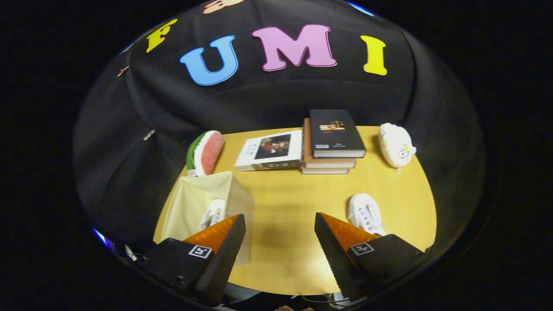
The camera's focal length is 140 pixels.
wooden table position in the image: column 281, row 194
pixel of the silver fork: not in view
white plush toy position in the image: column 395, row 144
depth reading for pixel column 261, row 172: 54.7 cm
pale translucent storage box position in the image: column 196, row 203
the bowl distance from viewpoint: not in frame
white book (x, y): column 270, row 151
